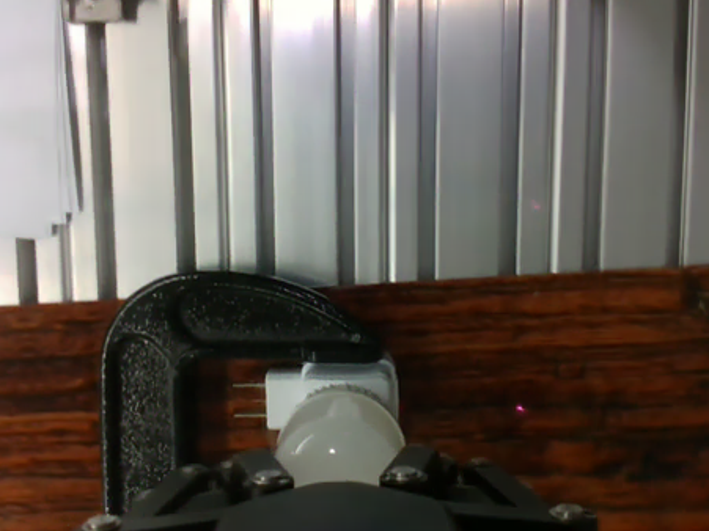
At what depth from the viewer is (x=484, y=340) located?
35.1cm

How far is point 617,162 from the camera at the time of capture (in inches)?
13.47

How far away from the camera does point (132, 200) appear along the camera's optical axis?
1.149ft

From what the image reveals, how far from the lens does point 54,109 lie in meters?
0.344

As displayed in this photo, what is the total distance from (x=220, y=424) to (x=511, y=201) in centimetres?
18.3

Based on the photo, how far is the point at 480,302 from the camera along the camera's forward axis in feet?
1.145

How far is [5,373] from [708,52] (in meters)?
0.376

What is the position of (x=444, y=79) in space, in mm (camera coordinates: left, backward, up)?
(-43, -340, 89)

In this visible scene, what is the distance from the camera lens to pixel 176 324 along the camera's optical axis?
0.341m

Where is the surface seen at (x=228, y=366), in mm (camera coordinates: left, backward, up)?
(63, -355, -51)

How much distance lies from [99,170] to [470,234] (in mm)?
185

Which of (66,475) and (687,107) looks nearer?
(687,107)

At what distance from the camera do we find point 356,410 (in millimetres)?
244

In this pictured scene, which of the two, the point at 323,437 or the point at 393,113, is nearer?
the point at 323,437

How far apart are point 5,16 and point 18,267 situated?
4.77 inches

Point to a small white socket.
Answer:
[326, 380]

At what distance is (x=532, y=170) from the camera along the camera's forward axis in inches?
13.51

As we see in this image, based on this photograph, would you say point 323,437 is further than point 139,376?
No
